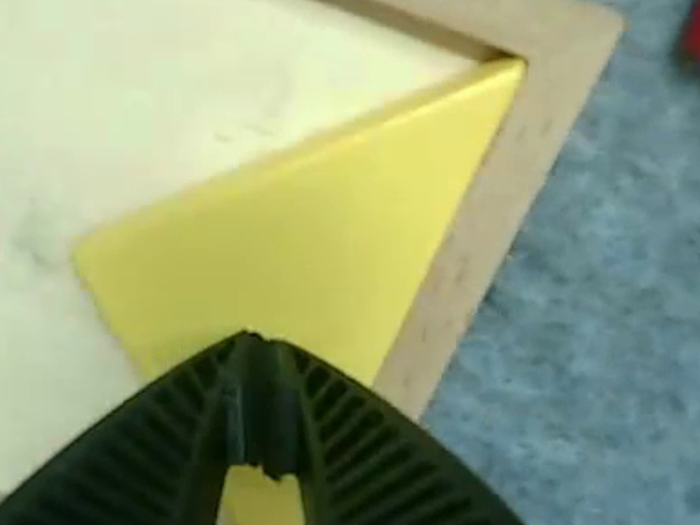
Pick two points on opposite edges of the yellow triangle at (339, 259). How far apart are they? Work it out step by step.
True size: about 3.4 cm
Endpoints: (293, 149), (381, 359)
Apparent size = sqrt((381 - 293)^2 + (359 - 149)^2) = 228 px
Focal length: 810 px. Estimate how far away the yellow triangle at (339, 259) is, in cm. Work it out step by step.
Distance = focal length * true size / apparent size = 810 * 3.4 / 228 = 12.1 cm
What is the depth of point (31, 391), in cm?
13.3
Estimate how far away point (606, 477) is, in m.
0.137
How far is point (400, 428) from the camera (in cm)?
10.0
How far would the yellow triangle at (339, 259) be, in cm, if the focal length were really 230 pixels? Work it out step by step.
Distance = focal length * true size / apparent size = 230 * 3.4 / 228 = 3.4 cm
